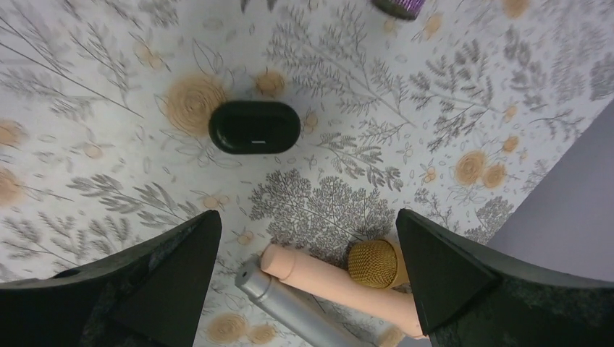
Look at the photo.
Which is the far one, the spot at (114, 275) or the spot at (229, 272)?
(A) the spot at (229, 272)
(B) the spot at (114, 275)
(A) the spot at (229, 272)
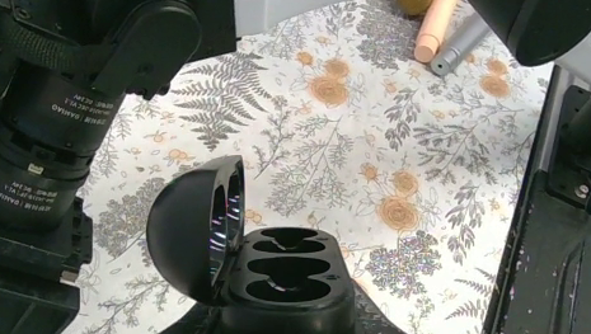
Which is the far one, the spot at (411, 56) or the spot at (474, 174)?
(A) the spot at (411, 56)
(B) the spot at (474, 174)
(A) the spot at (411, 56)
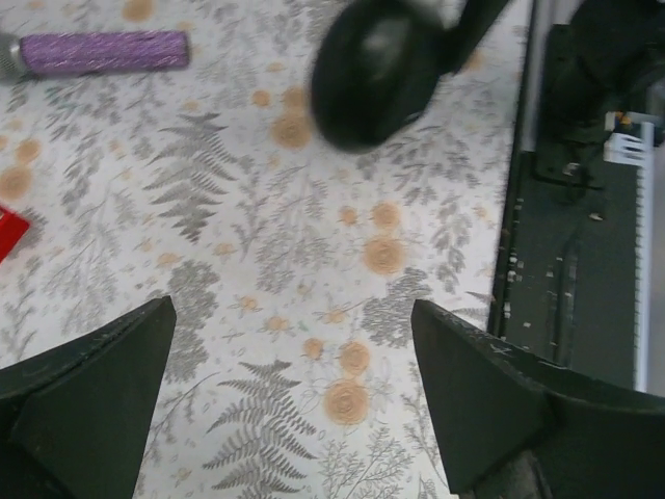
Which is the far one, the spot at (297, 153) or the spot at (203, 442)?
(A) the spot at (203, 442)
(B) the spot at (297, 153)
(B) the spot at (297, 153)
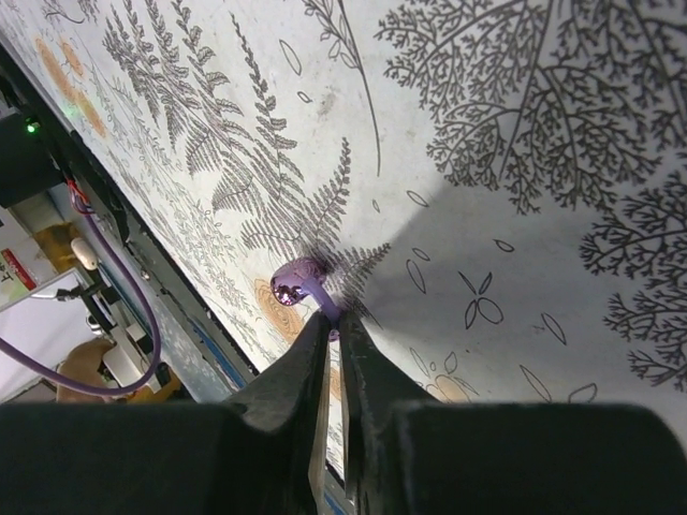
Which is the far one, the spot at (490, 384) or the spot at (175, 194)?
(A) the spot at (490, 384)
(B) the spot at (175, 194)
(B) the spot at (175, 194)
